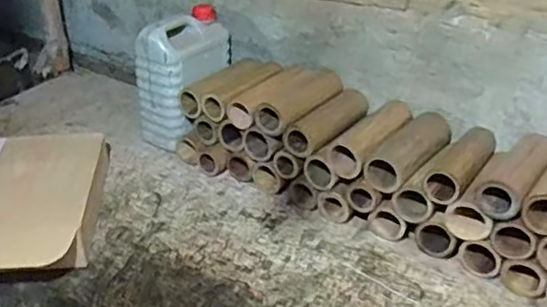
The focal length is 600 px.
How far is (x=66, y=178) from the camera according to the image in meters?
0.87

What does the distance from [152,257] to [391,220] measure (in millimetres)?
354

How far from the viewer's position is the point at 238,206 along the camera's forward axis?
964 mm

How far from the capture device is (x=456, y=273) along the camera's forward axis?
847 mm

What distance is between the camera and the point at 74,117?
48.57 inches

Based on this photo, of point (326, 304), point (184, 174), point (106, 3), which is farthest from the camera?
point (106, 3)

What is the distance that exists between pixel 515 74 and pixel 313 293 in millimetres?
426

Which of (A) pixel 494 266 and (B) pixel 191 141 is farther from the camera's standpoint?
(B) pixel 191 141

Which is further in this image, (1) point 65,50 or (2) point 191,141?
(1) point 65,50

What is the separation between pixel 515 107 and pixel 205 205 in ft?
1.60

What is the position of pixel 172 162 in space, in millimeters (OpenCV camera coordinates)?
(-186, 17, 1080)

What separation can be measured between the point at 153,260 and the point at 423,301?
0.37 meters

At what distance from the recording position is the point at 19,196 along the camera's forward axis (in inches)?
33.45

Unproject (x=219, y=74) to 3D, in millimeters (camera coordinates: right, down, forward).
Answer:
(-101, -145, 1091)

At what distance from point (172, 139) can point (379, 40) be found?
0.41m

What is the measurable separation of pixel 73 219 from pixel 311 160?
1.188 feet

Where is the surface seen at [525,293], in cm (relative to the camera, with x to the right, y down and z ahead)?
(32.3, 18.1, 81.5)

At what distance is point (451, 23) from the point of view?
36.77 inches

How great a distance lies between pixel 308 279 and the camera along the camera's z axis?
829 millimetres

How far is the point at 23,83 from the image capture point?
130.7cm

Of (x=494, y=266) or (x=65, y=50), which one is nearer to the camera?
(x=494, y=266)

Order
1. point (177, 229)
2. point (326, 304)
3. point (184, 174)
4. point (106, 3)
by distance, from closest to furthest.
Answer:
point (326, 304), point (177, 229), point (184, 174), point (106, 3)

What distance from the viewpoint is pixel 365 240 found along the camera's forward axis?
0.90 meters
